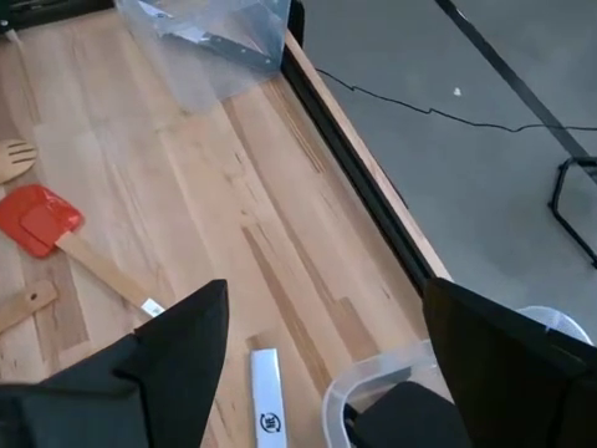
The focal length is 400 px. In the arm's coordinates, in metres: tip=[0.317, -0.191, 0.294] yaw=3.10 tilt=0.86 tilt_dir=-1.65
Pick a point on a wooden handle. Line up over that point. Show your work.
Wooden handle: at (9, 312)
Spot straight below the gripper: (292, 398)
Error right in the image ≈ -0.276 m
Error up in the image ≈ 0.072 m
Image right, in the arm's axes = (cos(yaw), sin(yaw)) = (cos(3.10), sin(3.10)) = (-0.999, 0.042)
Image up, in the arm's axes = (-sin(yaw), cos(yaw)) = (-0.042, -0.999)
Move = error right × image right + error up × image up = -0.276 × (-0.999, 0.042) + 0.072 × (-0.042, -0.999) = (0.273, -0.084) m
New position = tip + move = (0.317, -0.191) + (0.273, -0.084) = (0.590, -0.275) m
Length of the move = √(0.273² + (-0.084)²) = 0.286 m
Lined up before moving (within 0.02 m)? 0.286 ≥ 0.02, so no
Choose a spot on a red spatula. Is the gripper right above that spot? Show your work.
Red spatula: at (36, 218)
Spot straight below the gripper: (292, 398)
Error right in the image ≈ -0.276 m
Error up in the image ≈ 0.173 m
Image right, in the arm's axes = (cos(yaw), sin(yaw)) = (cos(3.10), sin(3.10)) = (-0.999, 0.042)
Image up, in the arm's axes = (-sin(yaw), cos(yaw)) = (-0.042, -0.999)
Move = error right × image right + error up × image up = -0.276 × (-0.999, 0.042) + 0.173 × (-0.042, -0.999) = (0.268, -0.184) m
New position = tip + move = (0.317, -0.191) + (0.268, -0.184) = (0.585, -0.375) m
Length of the move = √(0.268² + (-0.184)²) = 0.325 m
Lined up (within 0.02 m)? 0.325 ≥ 0.02, so no
